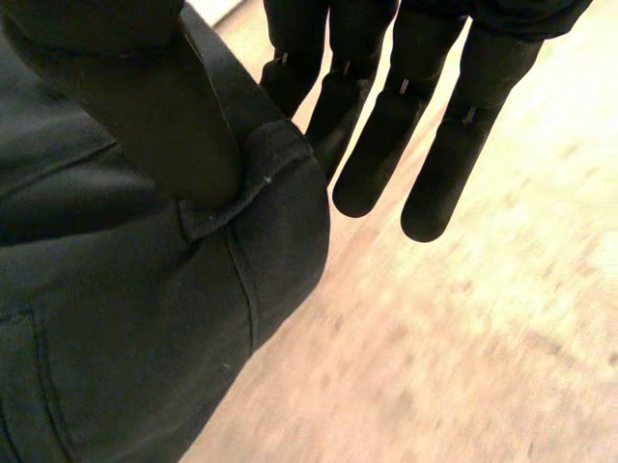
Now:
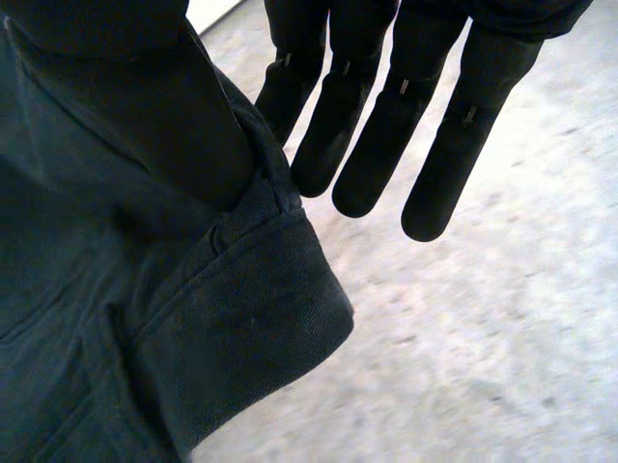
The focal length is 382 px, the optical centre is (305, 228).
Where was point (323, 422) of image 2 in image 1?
[374, 358]
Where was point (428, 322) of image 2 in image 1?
[486, 271]
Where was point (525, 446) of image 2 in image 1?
[584, 397]
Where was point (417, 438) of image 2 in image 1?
[468, 380]
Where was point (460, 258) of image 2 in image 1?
[525, 210]
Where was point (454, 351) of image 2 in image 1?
[512, 300]
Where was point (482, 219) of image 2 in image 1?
[552, 170]
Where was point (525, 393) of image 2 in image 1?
[589, 346]
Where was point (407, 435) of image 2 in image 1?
[457, 376]
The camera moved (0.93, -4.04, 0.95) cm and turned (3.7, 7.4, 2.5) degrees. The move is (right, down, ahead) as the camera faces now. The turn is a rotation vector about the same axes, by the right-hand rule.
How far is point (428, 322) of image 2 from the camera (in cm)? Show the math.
In image 1: (486, 271)
Lens distortion: small
With the camera's turn undone = (486, 271) rotated by (-3.7, -7.4, -2.5) degrees = (432, 287)
Parallax in y = 287 − 322 = -35 px
Pixels from centre = 287 − 228 = 59 px
Depth = (focal length × move down − pixels from centre × move ahead) ÷ parallax = (382 × (-4.04) − 59 × 0.95) ÷ (-35) = (-1543.28 − 56.05) ÷ (-35) = -1599.33 ÷ (-35) = 45.7 cm
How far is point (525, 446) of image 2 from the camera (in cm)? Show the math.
In image 1: (584, 397)
Lens distortion: small
With the camera's turn undone = (584, 397) rotated by (-3.7, -7.4, -2.5) degrees = (528, 401)
Parallax in y = 401 − 446 = -45 px
Pixels from centre = 401 − 228 = 173 px
Depth = (focal length × move down − pixels from centre × move ahead) ÷ parallax = (382 × (-4.04) − 173 × 0.95) ÷ (-45) = (-1543.28 − 164.35) ÷ (-45) = -1707.63 ÷ (-45) = 37.9 cm
